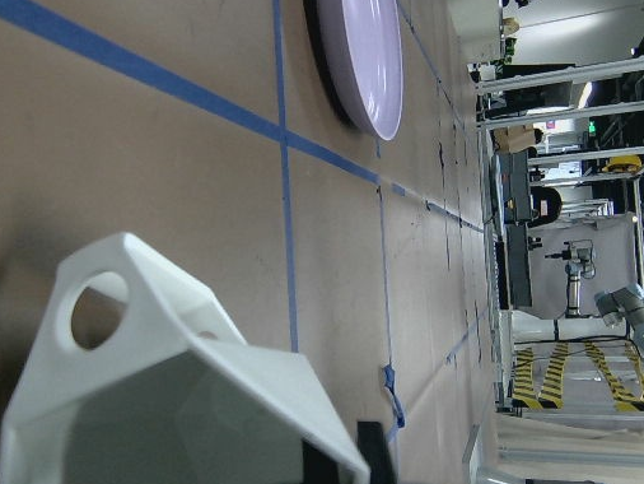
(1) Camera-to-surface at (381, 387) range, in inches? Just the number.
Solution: 20.7
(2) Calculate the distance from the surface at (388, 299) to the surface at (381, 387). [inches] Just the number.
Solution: 3.5
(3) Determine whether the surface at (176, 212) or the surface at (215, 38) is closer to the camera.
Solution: surface at (176, 212)
